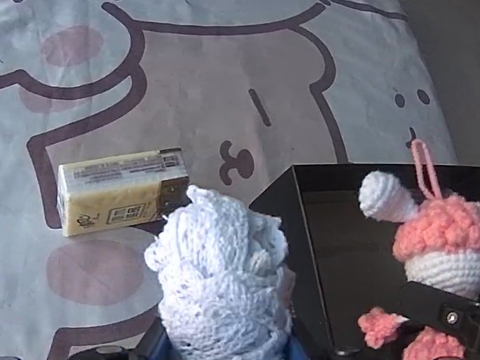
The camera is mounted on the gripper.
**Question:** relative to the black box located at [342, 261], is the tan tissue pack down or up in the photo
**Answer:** up

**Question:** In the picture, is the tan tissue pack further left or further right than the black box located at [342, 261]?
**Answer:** left

